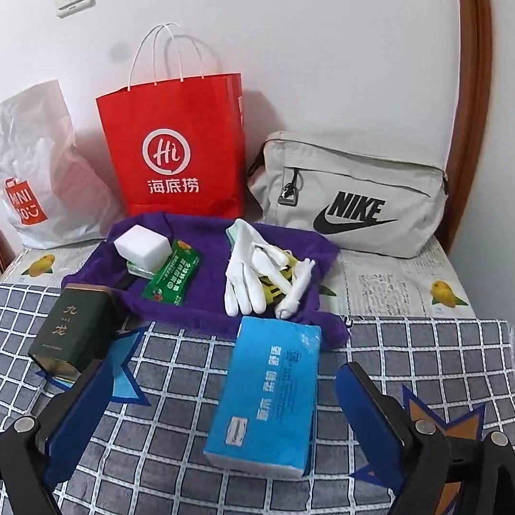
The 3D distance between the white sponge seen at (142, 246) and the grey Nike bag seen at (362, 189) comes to 35.2 centimetres.
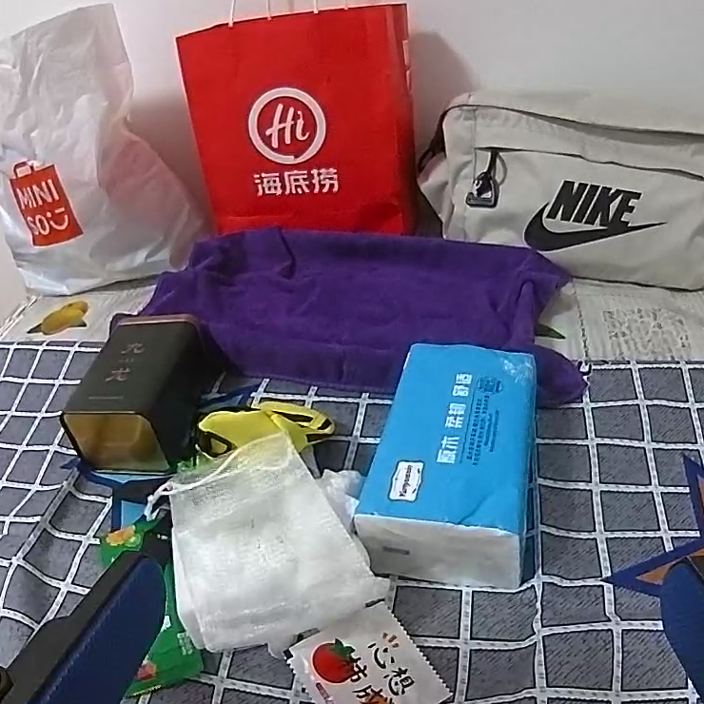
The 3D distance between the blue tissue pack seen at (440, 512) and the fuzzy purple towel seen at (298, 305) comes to 32.3 centimetres.
